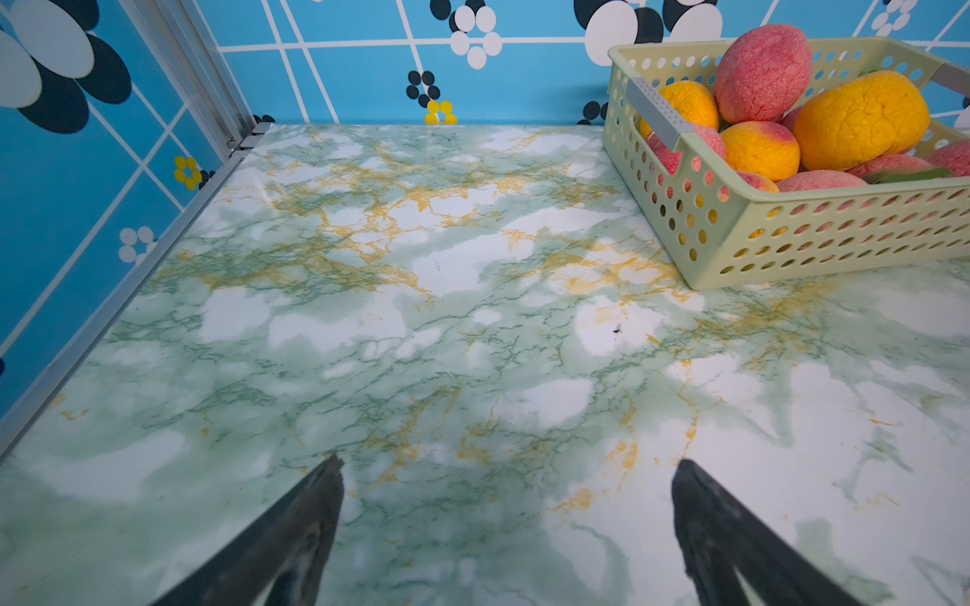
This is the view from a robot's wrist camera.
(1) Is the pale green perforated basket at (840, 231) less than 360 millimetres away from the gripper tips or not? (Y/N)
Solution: Y
